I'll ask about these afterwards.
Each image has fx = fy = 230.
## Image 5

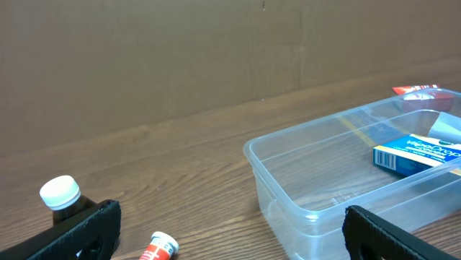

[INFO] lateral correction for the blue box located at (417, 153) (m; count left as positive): -0.25
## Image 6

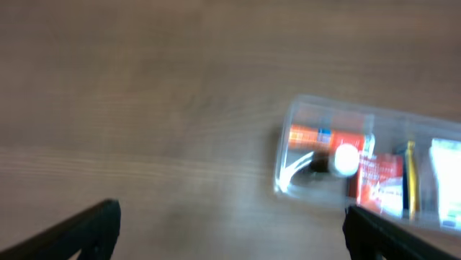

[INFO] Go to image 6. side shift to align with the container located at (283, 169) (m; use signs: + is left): -0.09
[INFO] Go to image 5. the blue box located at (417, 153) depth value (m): 0.32
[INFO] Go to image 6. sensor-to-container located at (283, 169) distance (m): 0.39
